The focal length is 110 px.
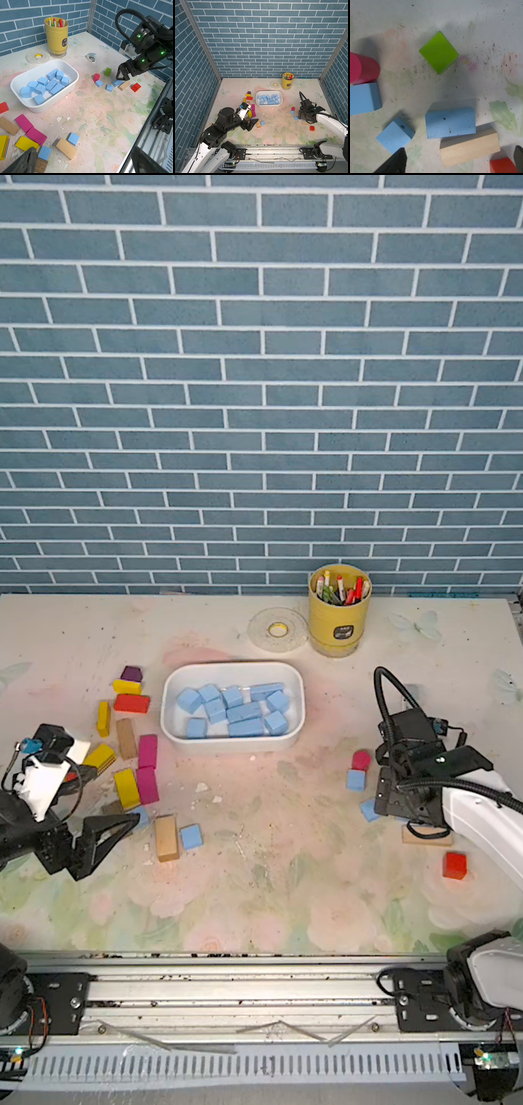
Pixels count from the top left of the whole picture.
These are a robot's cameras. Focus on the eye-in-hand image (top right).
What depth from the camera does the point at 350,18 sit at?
0.514ft

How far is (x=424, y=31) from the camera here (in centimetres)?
14.9

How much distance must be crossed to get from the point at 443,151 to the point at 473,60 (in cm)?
11.5

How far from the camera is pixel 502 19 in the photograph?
13.9 centimetres

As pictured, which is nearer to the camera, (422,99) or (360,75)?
(360,75)

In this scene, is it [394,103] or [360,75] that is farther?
[394,103]

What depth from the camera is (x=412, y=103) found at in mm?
154

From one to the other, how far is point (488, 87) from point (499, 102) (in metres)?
0.03

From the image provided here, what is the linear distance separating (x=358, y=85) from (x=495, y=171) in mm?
191

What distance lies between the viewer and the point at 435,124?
138 mm

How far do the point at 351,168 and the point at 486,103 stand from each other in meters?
0.19

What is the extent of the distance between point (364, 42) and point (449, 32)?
0.10 meters

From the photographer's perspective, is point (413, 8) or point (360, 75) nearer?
point (360, 75)

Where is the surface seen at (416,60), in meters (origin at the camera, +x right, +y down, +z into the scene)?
(-0.023, -0.030, 0.151)

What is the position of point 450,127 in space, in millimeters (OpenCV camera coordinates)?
(18, 47, 137)

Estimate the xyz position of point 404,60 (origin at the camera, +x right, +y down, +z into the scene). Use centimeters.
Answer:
(-3.8, -3.0, 15.2)

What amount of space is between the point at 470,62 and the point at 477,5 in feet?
0.23

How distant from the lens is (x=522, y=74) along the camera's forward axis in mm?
139

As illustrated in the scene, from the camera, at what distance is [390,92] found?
156 mm

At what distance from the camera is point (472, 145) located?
137mm

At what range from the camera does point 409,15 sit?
15.0 centimetres
